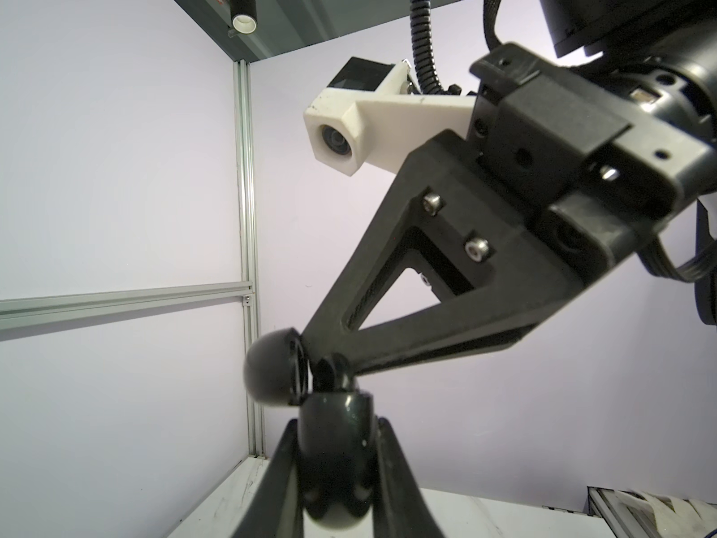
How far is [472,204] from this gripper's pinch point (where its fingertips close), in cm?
8.1

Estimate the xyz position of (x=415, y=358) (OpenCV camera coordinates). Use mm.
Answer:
(20, 31, 113)

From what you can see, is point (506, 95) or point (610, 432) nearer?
point (506, 95)

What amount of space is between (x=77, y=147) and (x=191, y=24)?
0.401m

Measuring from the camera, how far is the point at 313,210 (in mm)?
740

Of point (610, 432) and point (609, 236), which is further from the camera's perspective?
point (610, 432)

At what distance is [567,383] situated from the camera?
0.616 meters

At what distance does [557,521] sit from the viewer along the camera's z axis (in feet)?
1.763

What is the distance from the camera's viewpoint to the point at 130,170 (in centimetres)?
48.5

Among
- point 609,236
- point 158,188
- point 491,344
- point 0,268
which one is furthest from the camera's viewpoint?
point 158,188

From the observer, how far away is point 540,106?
3.31 inches

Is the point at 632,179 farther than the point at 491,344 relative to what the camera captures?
No

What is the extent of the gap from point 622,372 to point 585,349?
0.068 meters

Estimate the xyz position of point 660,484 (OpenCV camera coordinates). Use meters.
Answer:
(0.540, 0.362, 0.586)

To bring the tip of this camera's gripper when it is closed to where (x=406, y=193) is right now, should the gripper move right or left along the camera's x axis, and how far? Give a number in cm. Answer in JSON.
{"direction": "right", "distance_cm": 2.3}

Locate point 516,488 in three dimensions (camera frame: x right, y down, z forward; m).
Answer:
(0.318, 0.415, 0.642)

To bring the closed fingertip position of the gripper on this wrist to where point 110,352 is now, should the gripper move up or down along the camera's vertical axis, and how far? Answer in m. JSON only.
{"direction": "down", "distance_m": 0.071}

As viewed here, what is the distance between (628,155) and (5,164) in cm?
56.1

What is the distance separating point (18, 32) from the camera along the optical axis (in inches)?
13.72

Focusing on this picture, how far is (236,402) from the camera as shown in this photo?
2.394 ft

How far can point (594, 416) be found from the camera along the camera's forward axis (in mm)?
607

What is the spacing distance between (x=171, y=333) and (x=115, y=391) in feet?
0.402

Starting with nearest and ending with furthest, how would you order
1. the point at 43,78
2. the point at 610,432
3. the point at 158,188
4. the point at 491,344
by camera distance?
the point at 491,344
the point at 43,78
the point at 158,188
the point at 610,432

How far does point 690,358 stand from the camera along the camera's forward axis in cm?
57.1

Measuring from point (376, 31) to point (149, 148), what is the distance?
544 mm

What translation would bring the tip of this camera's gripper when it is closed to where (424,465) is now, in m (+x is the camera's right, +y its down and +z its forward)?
(0.149, 0.355, 0.590)

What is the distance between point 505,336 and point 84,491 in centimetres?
59.6
